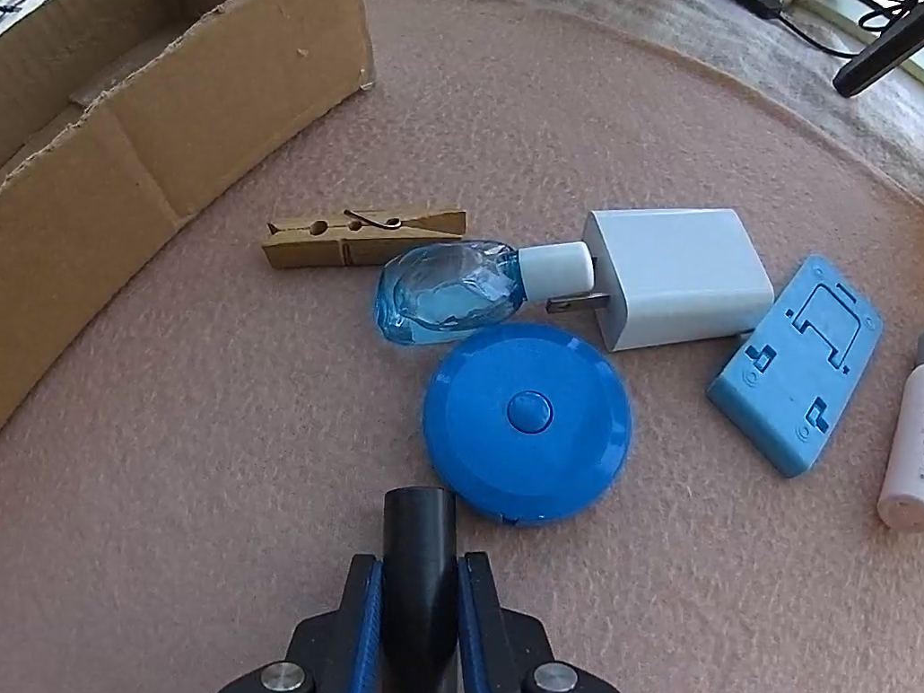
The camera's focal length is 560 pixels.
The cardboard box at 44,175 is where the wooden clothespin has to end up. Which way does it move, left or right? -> Left
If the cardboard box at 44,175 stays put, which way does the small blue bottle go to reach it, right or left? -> Left
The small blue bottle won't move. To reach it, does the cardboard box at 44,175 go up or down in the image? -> Down
